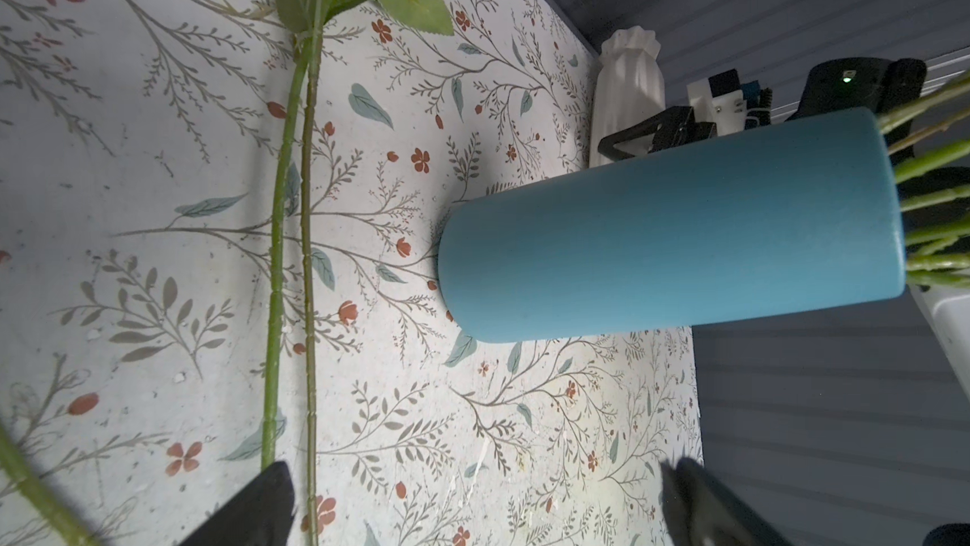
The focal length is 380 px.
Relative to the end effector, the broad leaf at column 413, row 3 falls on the left.
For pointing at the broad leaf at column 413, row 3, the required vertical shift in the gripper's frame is up.
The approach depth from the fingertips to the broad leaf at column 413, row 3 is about 21.2 centimetres.
